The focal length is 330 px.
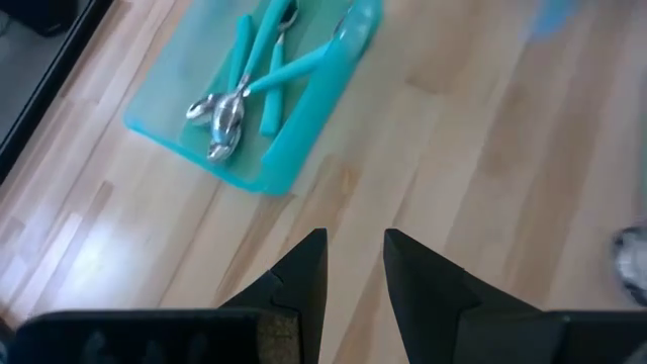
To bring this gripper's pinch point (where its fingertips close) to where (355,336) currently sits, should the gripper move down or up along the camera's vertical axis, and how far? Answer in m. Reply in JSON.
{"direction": "down", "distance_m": 0.109}

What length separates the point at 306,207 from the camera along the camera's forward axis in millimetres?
321

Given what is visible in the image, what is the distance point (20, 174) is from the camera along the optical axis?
0.466 meters

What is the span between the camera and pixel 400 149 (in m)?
0.308

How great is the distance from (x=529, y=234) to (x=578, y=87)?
5.29 inches

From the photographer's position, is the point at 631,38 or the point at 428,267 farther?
the point at 631,38

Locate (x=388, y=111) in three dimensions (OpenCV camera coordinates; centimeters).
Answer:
(6.1, -7.3, 32.2)

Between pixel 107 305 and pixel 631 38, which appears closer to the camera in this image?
pixel 631 38

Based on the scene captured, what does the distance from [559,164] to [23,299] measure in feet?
1.966

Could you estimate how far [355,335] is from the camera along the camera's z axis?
27.7cm

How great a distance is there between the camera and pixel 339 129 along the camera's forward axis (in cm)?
33.3

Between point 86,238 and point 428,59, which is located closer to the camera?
point 428,59

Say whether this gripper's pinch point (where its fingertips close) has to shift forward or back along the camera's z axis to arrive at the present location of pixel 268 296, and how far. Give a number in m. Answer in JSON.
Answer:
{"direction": "back", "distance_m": 0.047}

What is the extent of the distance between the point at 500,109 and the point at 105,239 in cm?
45.0

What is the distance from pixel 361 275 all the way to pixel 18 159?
0.531m

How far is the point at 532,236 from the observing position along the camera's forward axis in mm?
257

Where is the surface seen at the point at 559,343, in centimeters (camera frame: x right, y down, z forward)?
(2.6, 1.8, 3.6)

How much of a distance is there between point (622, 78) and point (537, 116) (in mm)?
70

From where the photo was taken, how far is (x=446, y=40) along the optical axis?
32.4 cm

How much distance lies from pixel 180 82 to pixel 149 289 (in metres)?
0.254

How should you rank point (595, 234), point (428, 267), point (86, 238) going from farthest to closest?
point (86, 238)
point (595, 234)
point (428, 267)

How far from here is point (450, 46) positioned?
32.1cm

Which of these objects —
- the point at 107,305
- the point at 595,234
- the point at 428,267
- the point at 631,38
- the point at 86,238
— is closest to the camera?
the point at 428,267

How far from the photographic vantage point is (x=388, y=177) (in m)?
0.304

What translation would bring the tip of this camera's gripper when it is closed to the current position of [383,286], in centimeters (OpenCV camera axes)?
(3.9, 6.7, 17.1)

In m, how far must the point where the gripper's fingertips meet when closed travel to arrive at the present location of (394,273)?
0.020

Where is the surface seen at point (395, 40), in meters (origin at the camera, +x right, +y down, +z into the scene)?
(0.072, -0.151, 0.341)
